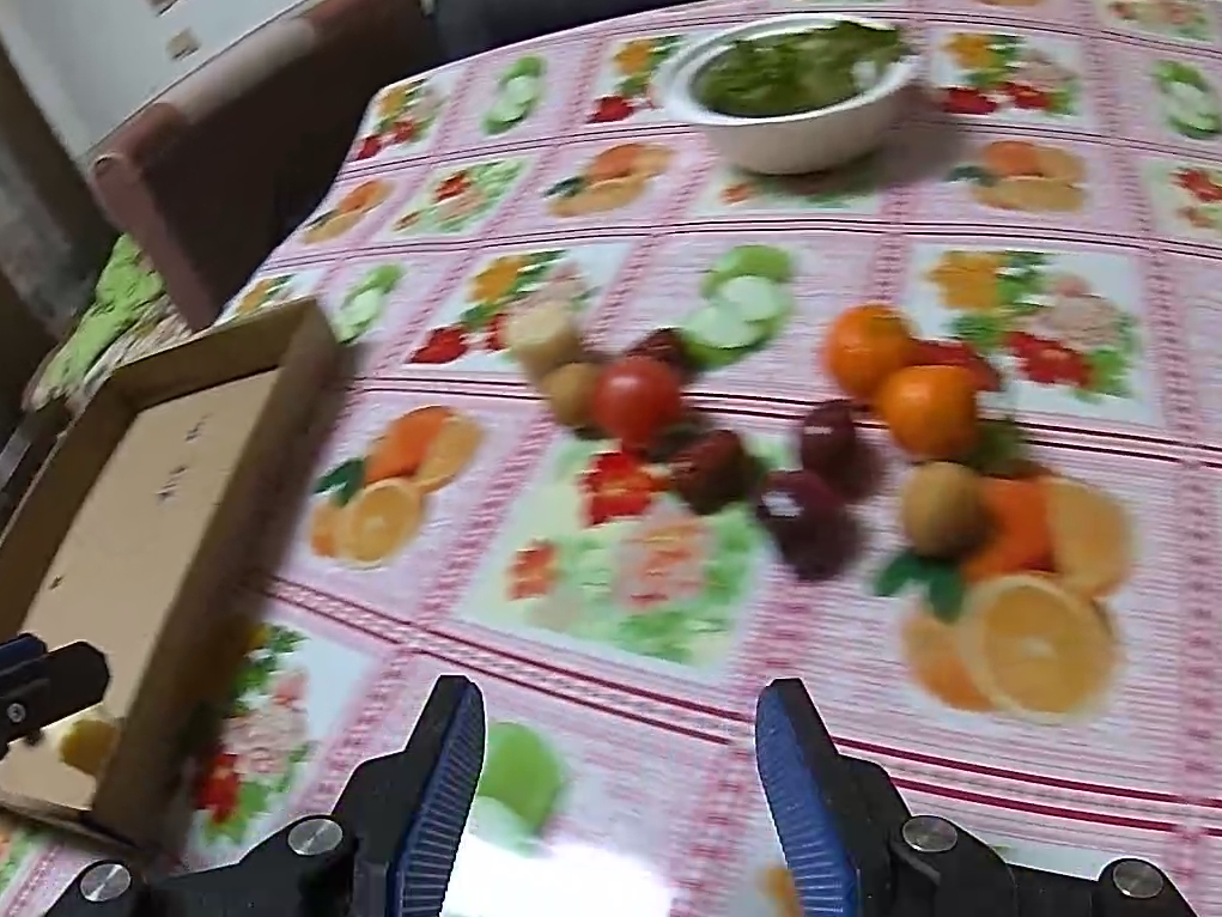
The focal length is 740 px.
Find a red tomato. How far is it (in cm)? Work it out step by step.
Pixel: (637, 398)
Opposite edges: (604, 430), (666, 366)
Size in pixels = sqrt((666 - 604)^2 + (430 - 366)^2) = 89 px
Real size ≈ 3.1 cm
Depth = focal length * real size / size in pixels = 740 * 3.1 / 89 = 25.8 cm
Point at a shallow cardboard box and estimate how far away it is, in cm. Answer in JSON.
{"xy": [125, 548], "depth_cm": 33.7}
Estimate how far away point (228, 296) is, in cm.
132.6
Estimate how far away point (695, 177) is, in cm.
39.4
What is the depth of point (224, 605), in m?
0.278
